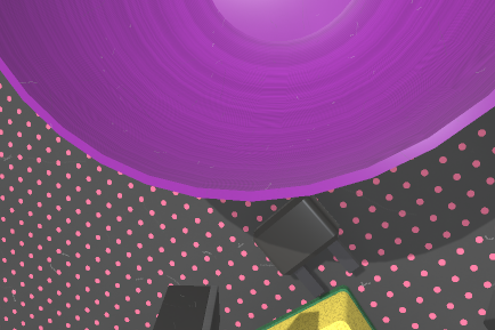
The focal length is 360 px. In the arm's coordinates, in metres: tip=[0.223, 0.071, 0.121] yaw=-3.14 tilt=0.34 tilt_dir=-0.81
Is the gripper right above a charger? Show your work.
Charger: at (302, 240)
Where the gripper would land: (353, 225)
Error right in the image: about -0.024 m
Error up in the image: about -0.005 m
Image right, in the arm's axes = (cos(yaw), sin(yaw)) = (cos(-3.14), sin(-3.14)) = (-1.000, -0.002)
Image up, in the arm's axes = (-sin(yaw), cos(yaw)) = (0.002, -1.000)
Move = error right * image right + error up * image up = -0.024 * (-1.000, -0.002) + (-0.005) * (0.002, -1.000) = (0.024, 0.005) m
Target = tip + move = (0.223, 0.071) + (0.024, 0.005) = (0.247, 0.076) m
Length of the move = sqrt(0.024^2 + 0.005^2) = 0.025 m
Lined up (within 0.02 m)? 0.025 >= 0.02, so no
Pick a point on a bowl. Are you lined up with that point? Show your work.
Bowl: at (273, 15)
Where the gripper would land: (353, 225)
Error right in the image: about -0.042 m
Error up in the image: about 0.102 m
Image right, in the arm's axes = (cos(yaw), sin(yaw)) = (cos(-3.14), sin(-3.14)) = (-1.000, -0.002)
Image up, in the arm's axes = (-sin(yaw), cos(yaw)) = (0.002, -1.000)
Move = error right * image right + error up * image up = -0.042 * (-1.000, -0.002) + 0.102 * (0.002, -1.000) = (0.042, -0.102) m
Target = tip + move = (0.223, 0.071) + (0.042, -0.102) = (0.265, -0.031) m
Length of the move = sqrt(0.042^2 + (-0.102)^2) = 0.110 m
Lined up (within 0.02 m)? 0.110 >= 0.02, so no
